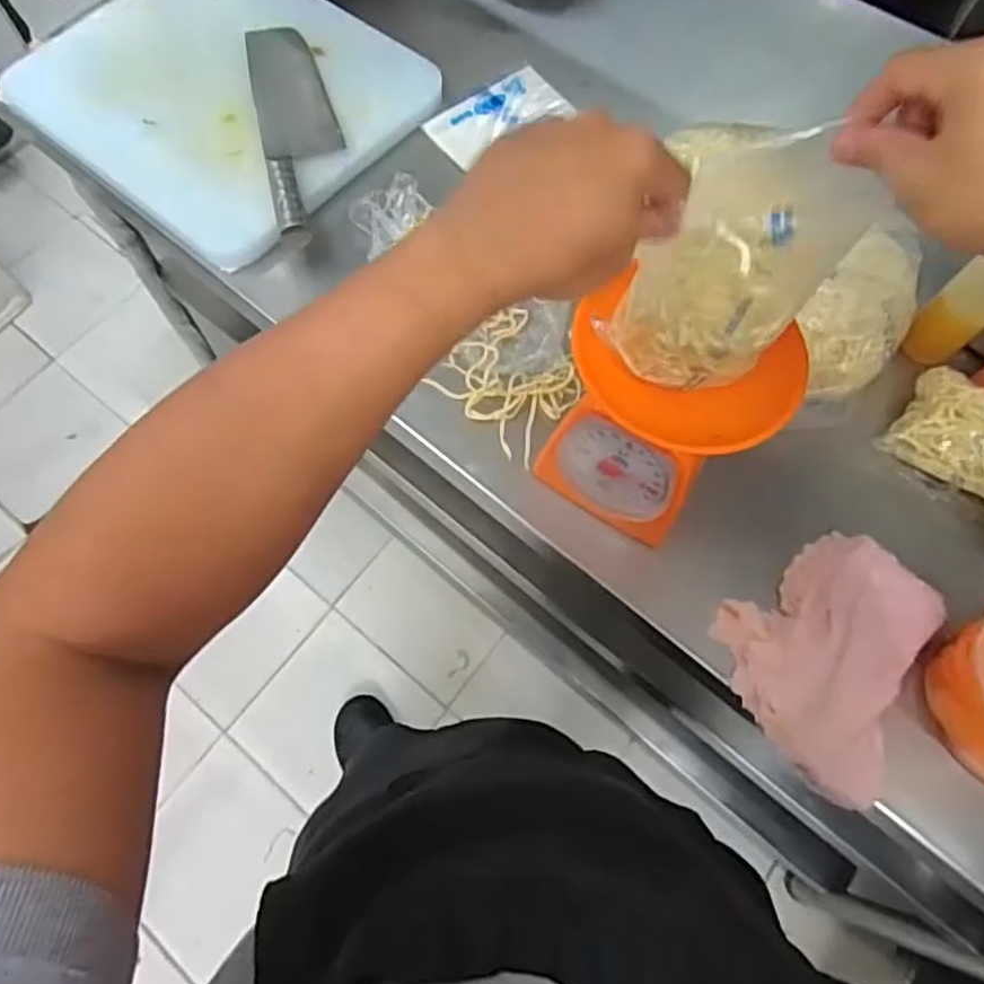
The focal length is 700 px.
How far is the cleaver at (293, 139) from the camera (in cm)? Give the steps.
Edges: (260, 29), (300, 229)
Physical size ≈ 21.8 cm
Size in the image = √((300 - 260)² + (229 - 29)²) = 204 px
Distance from the camera = focal length · physical size / size in the image = 700 · 21.8 / 204 = 74.8 cm
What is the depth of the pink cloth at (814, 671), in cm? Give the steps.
Edges: (714, 618), (881, 785)
Physical size ≈ 18.2 cm
Size in the image = √((881 - 714)² + (785 - 618)²) = 236 px
Distance from the camera = focal length · physical size / size in the image = 700 · 18.2 / 236 = 54.0 cm
